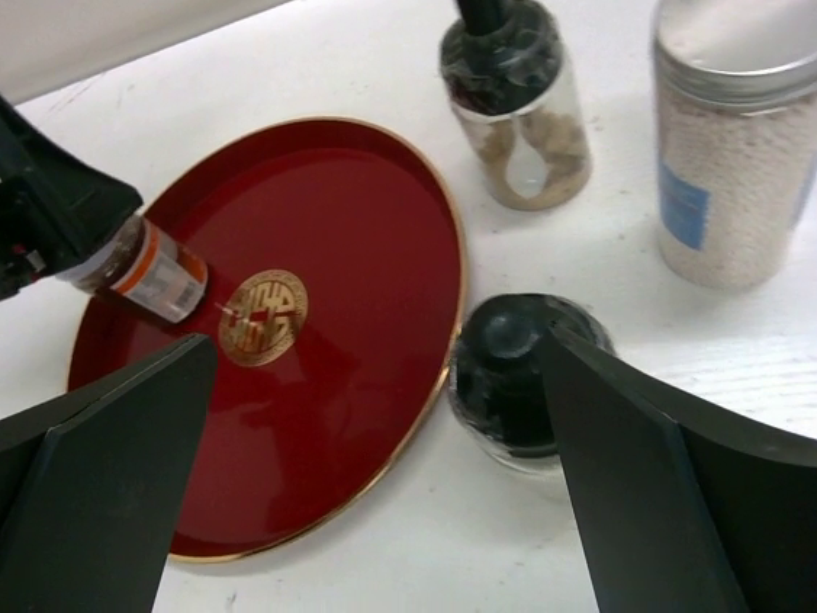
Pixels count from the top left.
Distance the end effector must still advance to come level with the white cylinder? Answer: About 69 millimeters.
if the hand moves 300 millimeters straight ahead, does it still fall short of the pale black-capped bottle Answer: no
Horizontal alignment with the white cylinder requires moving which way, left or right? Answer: Right, as far as I can tell.
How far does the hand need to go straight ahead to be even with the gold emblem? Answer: Looks like 143 millimeters.
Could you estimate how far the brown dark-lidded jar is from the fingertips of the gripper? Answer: The brown dark-lidded jar is 48 millimeters away.
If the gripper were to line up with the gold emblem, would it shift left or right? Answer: Left, no doubt.
